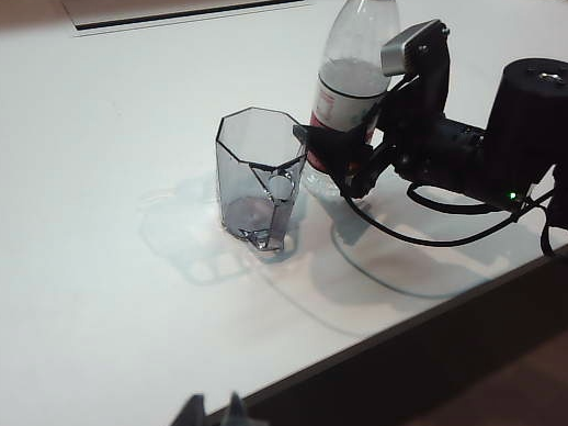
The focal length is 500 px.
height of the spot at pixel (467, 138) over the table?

0.131 meters

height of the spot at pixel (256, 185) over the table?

0.083 meters

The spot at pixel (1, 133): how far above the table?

0.000 meters

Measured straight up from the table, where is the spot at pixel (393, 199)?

0.000 meters

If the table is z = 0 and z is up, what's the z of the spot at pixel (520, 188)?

0.122 meters

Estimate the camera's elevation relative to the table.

0.364 meters

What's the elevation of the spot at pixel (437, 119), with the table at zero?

0.133 meters

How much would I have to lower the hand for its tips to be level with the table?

0.268 meters

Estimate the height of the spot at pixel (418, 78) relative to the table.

0.164 meters

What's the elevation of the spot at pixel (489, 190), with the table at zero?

0.110 meters

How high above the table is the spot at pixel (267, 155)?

0.064 meters

